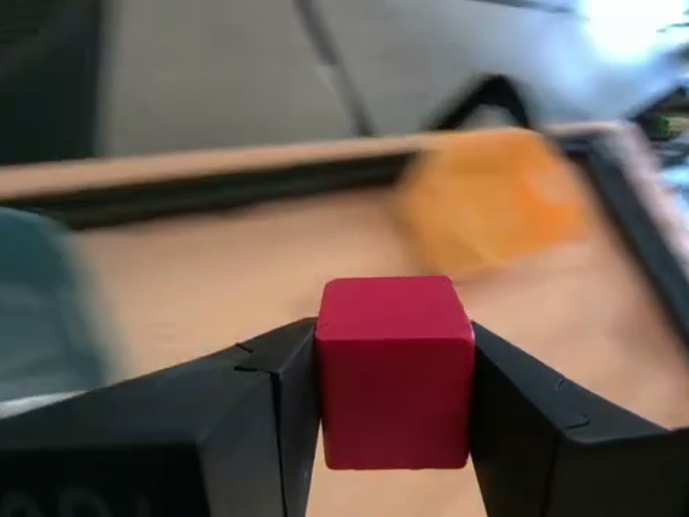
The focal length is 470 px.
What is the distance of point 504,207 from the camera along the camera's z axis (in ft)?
1.419

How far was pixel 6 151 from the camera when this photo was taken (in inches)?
23.77

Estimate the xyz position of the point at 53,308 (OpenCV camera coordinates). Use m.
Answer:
(-0.142, 0.024, 0.224)

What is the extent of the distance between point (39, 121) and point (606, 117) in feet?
9.125

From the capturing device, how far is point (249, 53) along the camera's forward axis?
5.035 feet

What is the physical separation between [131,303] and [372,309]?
200mm

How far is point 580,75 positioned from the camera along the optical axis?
266.2cm

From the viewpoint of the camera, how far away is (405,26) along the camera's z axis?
6.685ft

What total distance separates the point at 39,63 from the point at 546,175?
0.598 meters

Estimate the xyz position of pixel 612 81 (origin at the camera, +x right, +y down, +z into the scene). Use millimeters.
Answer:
(1633, -1082, 2835)

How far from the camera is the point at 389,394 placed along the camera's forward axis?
0.277 ft

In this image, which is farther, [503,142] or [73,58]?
[73,58]

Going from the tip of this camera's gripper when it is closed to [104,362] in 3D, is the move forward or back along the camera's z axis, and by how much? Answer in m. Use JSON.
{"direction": "forward", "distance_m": 0.119}

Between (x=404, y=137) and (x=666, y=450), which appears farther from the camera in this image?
(x=404, y=137)

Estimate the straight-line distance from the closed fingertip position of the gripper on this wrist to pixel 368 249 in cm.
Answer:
23.6

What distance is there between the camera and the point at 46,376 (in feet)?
0.709

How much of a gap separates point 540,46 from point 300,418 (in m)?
2.962

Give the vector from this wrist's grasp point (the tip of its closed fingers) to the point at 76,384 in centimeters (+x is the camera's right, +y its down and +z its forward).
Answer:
(-13.8, 4.0, 11.0)

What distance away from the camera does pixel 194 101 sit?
1356 mm

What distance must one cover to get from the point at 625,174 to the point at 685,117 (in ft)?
6.405

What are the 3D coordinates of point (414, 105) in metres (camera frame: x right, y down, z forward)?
(0.274, -0.602, 1.838)

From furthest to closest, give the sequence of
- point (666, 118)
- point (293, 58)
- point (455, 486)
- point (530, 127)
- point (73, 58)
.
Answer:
1. point (666, 118)
2. point (293, 58)
3. point (73, 58)
4. point (530, 127)
5. point (455, 486)

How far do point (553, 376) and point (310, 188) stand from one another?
0.879 ft

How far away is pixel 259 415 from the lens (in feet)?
0.199

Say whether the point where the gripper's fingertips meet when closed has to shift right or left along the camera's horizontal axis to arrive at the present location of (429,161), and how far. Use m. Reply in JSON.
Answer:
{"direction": "right", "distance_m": 0.053}

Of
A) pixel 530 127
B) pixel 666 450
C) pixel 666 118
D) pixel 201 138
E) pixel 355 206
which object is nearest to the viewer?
pixel 666 450

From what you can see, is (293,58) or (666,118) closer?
(293,58)
